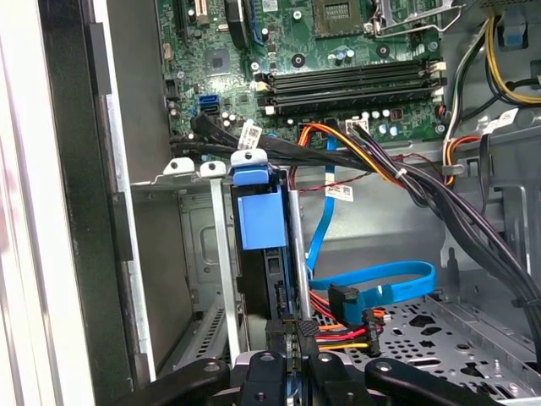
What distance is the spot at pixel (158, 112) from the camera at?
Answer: 0.271 meters
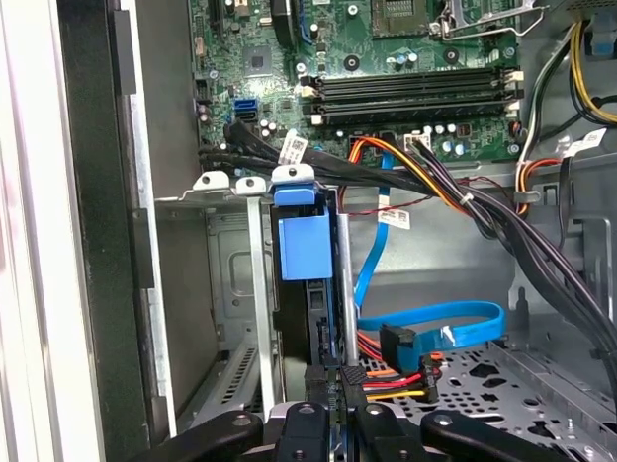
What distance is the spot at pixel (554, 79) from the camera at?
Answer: 0.300 meters
